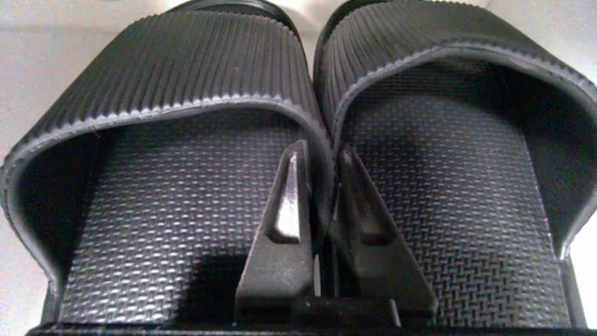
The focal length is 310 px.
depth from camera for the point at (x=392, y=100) about 16.1 centimetres
